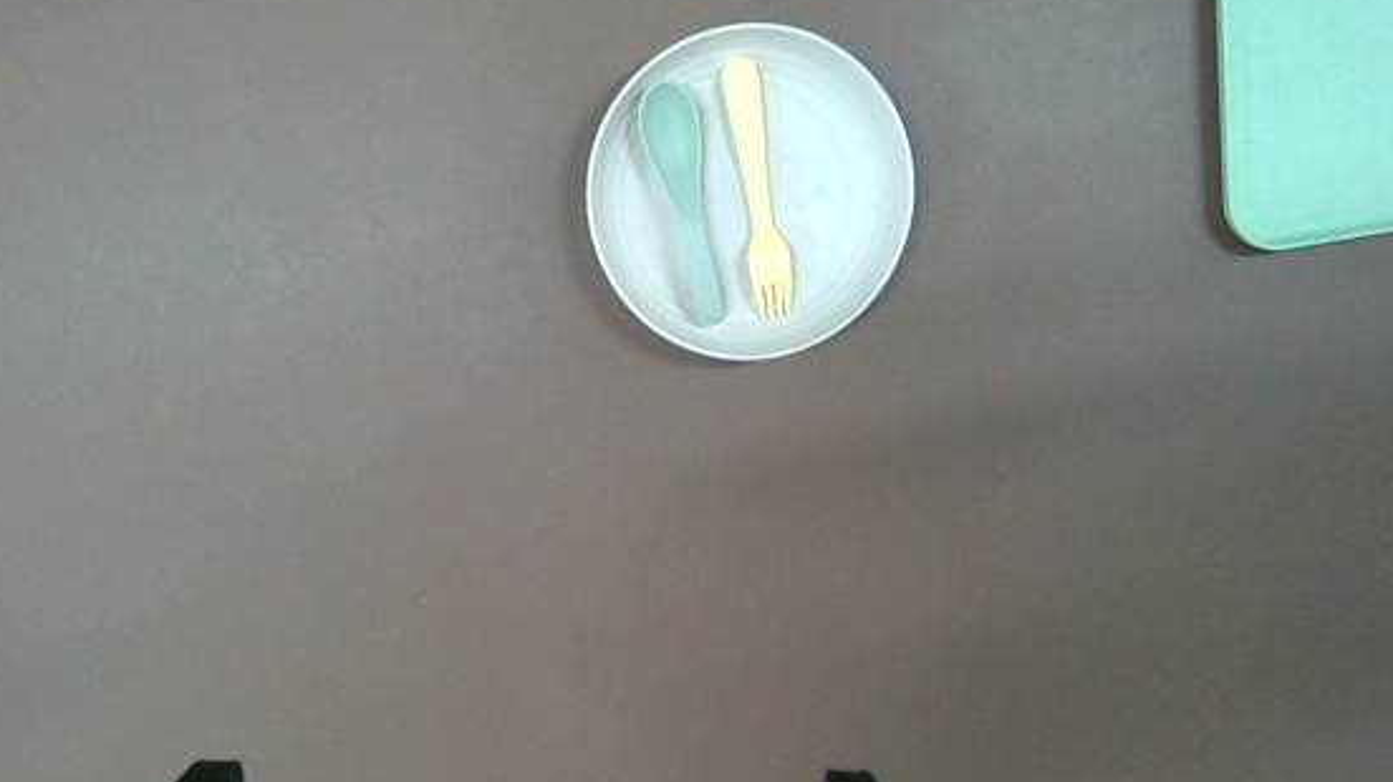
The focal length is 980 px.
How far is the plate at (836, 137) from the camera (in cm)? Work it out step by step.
Actual size: about 20.2 cm
Opposite edges: (749, 23), (749, 359)
Apparent size = 359 - 23 = 336 px
Distance = focal length * actual size / apparent size = 980 * 20.2 / 336 = 58.9 cm
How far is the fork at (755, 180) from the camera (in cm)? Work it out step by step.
Actual size: about 15.9 cm
Opposite edges: (734, 59), (779, 318)
Apparent size = sqrt((779 - 734)^2 + (318 - 59)^2) = 263 px
Distance = focal length * actual size / apparent size = 980 * 15.9 / 263 = 59.2 cm
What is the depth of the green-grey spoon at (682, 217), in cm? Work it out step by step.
Actual size: about 14.7 cm
Opposite edges: (663, 83), (698, 323)
Apparent size = sqrt((698 - 663)^2 + (323 - 83)^2) = 243 px
Distance = focal length * actual size / apparent size = 980 * 14.7 / 243 = 59.3 cm
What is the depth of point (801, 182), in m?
0.612
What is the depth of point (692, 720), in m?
0.682
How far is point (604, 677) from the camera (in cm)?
67.5
